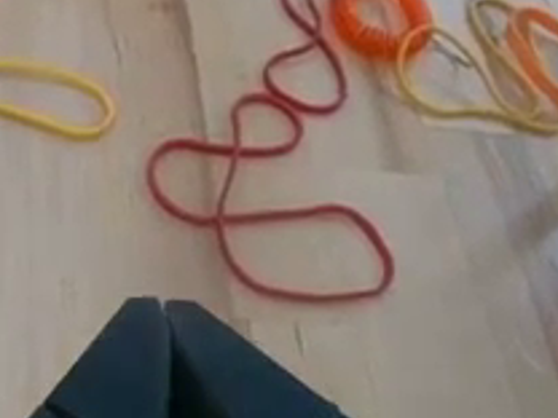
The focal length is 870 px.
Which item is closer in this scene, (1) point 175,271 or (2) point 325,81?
(1) point 175,271

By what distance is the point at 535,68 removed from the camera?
41.1 centimetres

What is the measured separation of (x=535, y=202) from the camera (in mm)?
364

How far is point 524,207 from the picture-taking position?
1.179ft

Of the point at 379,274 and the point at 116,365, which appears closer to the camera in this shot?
the point at 116,365

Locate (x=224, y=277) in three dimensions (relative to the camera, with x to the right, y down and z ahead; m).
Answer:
(-0.019, 0.022, 0.288)

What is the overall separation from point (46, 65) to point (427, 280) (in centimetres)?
15.6

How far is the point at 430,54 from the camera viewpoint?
39.3 cm

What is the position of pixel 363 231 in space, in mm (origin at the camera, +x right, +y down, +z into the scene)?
(28, 8, 322)

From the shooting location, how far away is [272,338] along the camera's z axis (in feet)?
0.925

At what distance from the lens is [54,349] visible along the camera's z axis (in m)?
0.250

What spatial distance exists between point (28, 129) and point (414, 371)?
0.151 meters

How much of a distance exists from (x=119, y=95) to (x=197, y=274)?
77 millimetres

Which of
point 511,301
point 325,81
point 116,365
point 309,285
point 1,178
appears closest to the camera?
point 116,365

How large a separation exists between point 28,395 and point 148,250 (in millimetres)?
65

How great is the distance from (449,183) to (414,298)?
0.193ft

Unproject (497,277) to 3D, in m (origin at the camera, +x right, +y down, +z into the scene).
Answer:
(0.075, 0.024, 0.333)

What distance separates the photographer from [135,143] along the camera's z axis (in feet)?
1.002

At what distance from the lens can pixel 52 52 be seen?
1.031 ft

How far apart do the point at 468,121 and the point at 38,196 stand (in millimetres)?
185

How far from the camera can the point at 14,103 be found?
29.5 centimetres

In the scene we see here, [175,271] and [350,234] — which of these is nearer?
[175,271]

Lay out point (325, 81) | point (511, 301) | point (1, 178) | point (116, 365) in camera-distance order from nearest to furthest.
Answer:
point (116, 365)
point (1, 178)
point (511, 301)
point (325, 81)
